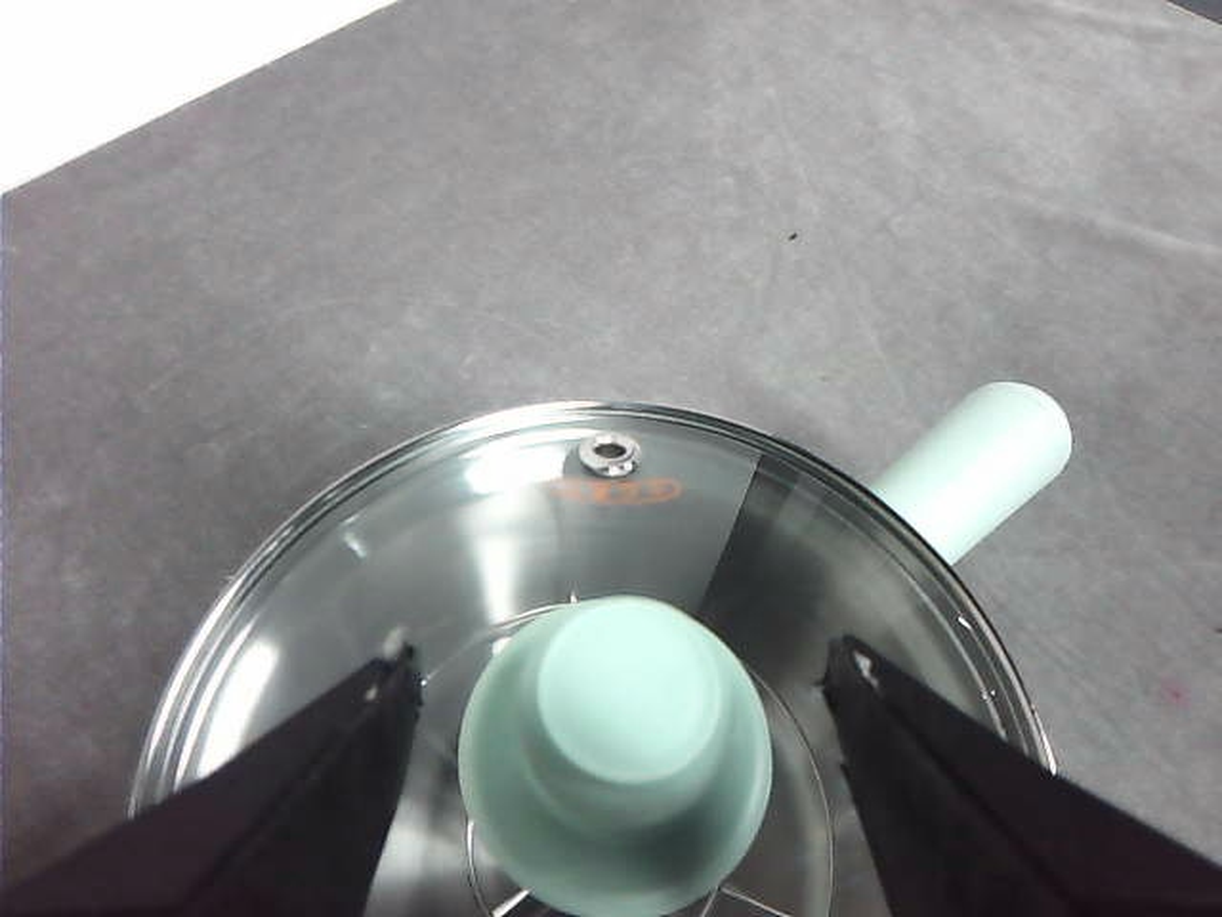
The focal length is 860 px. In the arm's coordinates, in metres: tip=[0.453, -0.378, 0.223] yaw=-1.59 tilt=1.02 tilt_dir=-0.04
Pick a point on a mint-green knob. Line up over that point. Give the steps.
Mint-green knob: pixel (617, 755)
Going straight down, the gripper lands at: (632, 667)
Offset right in the image ≈ -0.002 m
Offset up in the image ≈ -0.013 m
Image right, in the arm's axes = (cos(yaw), sin(yaw)) = (cos(-1.59), sin(-1.59)) = (-0.019, -1.000)
Image up, in the arm's axes = (-sin(yaw), cos(yaw)) = (1.000, -0.019)
Move = offset right × image right + offset up × image up = -0.002 × (-0.019, -1.000) + (-0.013) × (1.000, -0.019) = (-0.013, 0.002) m
Target = tip + move = (0.453, -0.378) + (-0.013, 0.002) = (0.440, -0.376) m
Distance to move = √((-0.013)² + 0.002²) = 0.013 m
Lined up before moving (within 0.02 m)? 0.013 < 0.02, so yes
